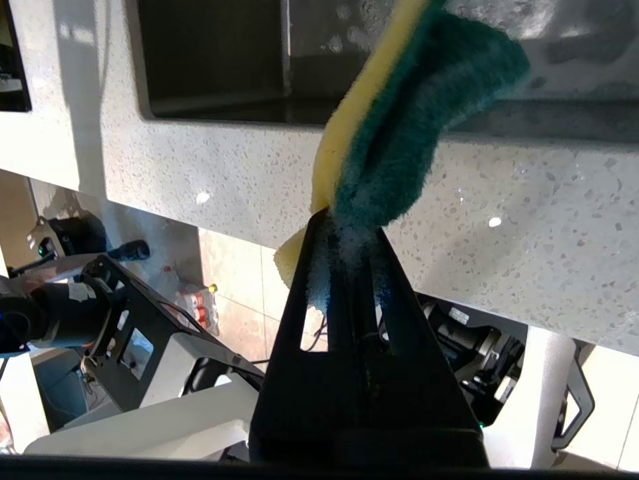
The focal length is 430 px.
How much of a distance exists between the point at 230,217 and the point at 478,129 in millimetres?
220

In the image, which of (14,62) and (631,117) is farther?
(14,62)

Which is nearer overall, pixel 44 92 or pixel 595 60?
pixel 595 60

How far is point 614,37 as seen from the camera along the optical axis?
0.341 meters

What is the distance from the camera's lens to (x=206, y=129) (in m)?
0.370

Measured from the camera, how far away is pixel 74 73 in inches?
19.08

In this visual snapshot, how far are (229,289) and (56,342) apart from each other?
1.320 meters

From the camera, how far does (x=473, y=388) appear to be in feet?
3.364

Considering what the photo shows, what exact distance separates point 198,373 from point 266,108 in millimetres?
317

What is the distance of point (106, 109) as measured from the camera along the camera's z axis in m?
0.464

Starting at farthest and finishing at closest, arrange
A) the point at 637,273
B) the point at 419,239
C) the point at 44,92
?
the point at 44,92 > the point at 419,239 > the point at 637,273

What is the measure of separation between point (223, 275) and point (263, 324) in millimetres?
283

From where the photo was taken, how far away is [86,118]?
495mm

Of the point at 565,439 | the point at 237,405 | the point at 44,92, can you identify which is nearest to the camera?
the point at 237,405

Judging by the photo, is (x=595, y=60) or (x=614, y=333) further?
(x=595, y=60)

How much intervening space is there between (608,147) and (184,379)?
472 millimetres

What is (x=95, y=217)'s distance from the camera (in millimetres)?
2468

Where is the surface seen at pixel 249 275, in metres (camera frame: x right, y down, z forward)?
(-0.290, 0.142, 1.754)

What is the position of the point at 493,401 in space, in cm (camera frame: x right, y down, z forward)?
(40.2, 37.4, 100.0)

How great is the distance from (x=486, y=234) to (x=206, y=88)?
14.29 inches

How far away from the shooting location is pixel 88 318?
1.835ft

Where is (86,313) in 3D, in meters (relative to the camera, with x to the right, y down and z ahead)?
(-0.310, 0.098, 0.555)

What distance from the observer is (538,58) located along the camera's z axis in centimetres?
37.7
